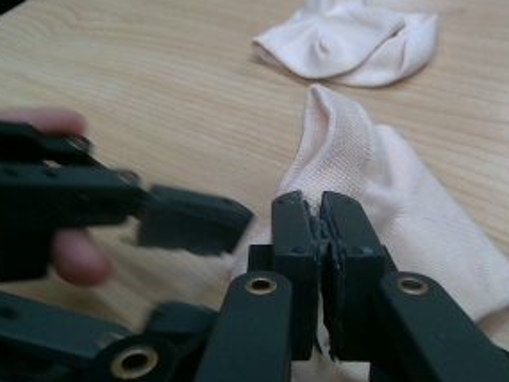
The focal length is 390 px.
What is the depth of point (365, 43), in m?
0.227
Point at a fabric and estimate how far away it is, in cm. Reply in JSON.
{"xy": [352, 43], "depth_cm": 22.9}
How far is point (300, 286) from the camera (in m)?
0.078
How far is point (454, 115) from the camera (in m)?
0.200
